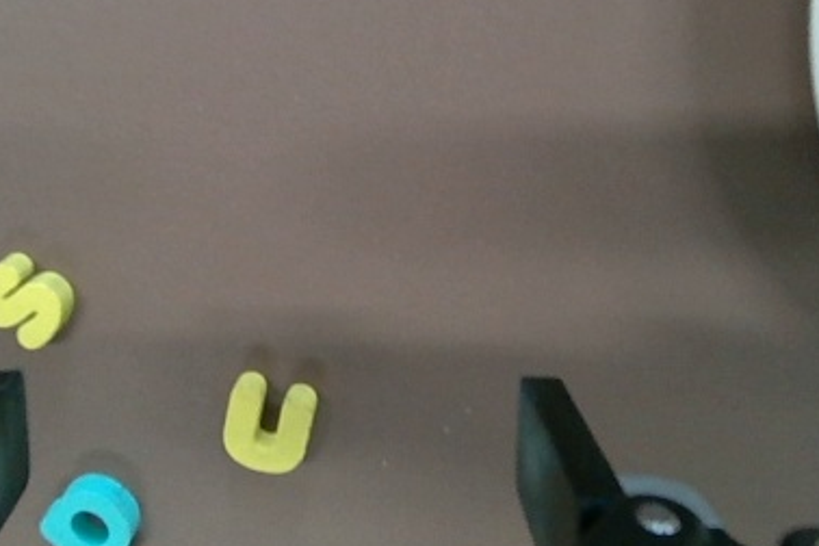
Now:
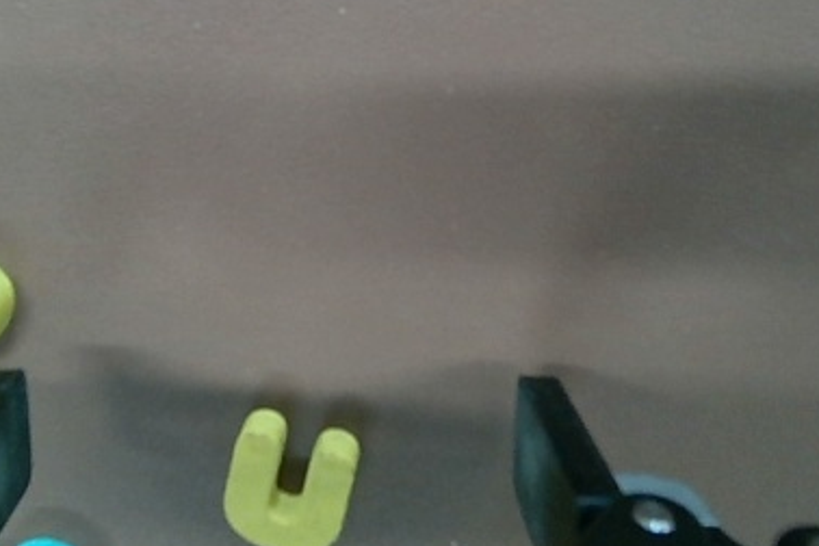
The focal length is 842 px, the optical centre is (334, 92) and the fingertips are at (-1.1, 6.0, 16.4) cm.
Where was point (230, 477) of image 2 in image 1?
[227, 419]
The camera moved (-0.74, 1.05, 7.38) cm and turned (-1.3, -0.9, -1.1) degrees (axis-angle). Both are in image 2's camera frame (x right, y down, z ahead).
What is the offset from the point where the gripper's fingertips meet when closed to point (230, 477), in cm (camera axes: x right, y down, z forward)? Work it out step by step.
In image 1: (227, 419)
Lens distortion: small
With the camera's turn undone = (227, 419) rotated by (1.3, 0.9, 1.1) degrees = (235, 395)
Shift in y = 395 - 477 = -82 px
Pixels from centre = 395 - 92 = 303 px
Depth = (focal length * move down - pixels from centre * move ahead) / shift = (842 * 1.05 - 303 * 7.38) / (-82) = (884.1 - 2236.14) / (-82) = -1352.04 / (-82) = 16.5 cm
Right of the camera = (x - centre x) * depth / focal length = (230 - 334) * 16.5 / 842 = -2.0 cm
Down from the camera = (y - centre y) * depth / focal length = (477 - 92) * 16.5 / 842 = 7.5 cm
From the fingertips = (right, down, depth) - fingertips = (-2.0, 7.5, 16.5) - (-1.1, 6.0, 16.4) = (-0.9, 1.5, 0.1) cm
Is that point where the fingertips would close? maybe
